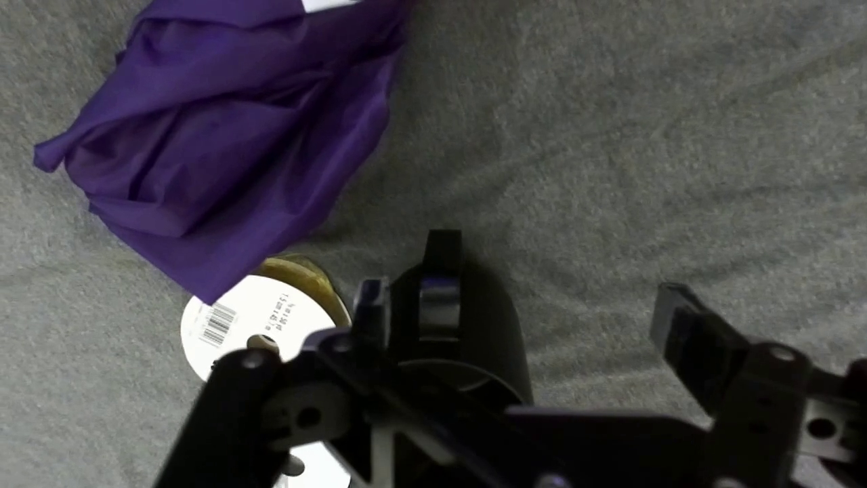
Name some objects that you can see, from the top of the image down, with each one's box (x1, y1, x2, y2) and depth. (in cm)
- purple cloth: [35, 0, 410, 303], 18.2 cm
- black mug: [387, 230, 532, 411], 19.4 cm

